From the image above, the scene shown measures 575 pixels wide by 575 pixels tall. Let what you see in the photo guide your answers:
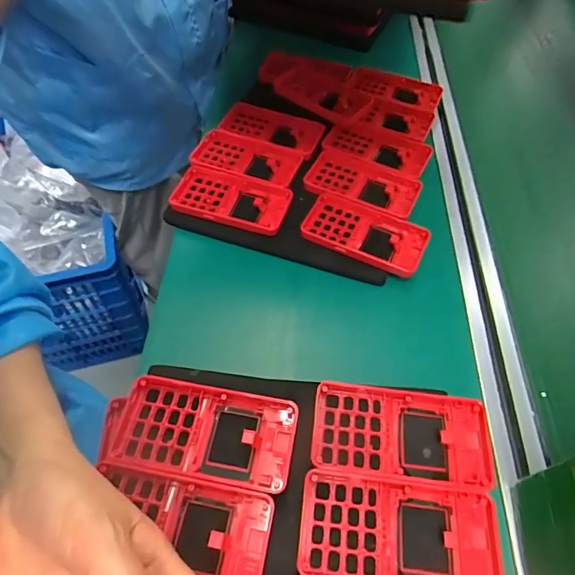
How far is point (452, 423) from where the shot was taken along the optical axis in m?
0.315

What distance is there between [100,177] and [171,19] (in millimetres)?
251

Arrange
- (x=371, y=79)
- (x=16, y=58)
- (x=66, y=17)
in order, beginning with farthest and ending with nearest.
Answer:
(x=371, y=79), (x=16, y=58), (x=66, y=17)

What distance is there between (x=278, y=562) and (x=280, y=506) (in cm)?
3.2

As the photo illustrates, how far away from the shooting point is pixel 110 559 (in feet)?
0.634

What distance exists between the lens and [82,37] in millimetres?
476

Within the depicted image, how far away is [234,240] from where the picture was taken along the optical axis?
0.448m

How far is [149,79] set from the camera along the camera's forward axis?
0.565m

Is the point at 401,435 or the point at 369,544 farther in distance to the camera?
the point at 401,435

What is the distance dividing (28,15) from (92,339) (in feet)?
2.463

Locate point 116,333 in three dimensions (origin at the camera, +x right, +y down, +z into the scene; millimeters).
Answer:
(-428, 116, 1076)

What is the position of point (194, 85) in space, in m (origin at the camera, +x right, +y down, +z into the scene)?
(-0.144, -0.311, 0.662)

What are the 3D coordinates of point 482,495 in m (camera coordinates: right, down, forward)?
(0.128, 0.136, 0.281)

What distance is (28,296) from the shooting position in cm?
33.9

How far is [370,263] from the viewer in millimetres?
429

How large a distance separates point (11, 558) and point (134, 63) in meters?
0.533

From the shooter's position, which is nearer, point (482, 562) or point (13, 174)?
point (482, 562)

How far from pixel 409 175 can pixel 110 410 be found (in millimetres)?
387

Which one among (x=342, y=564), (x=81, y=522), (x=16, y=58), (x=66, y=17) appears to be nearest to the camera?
(x=81, y=522)

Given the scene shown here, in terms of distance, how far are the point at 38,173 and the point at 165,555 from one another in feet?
3.964

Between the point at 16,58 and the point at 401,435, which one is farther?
the point at 16,58

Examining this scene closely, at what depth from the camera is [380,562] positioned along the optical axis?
0.867 ft

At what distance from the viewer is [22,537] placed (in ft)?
0.700
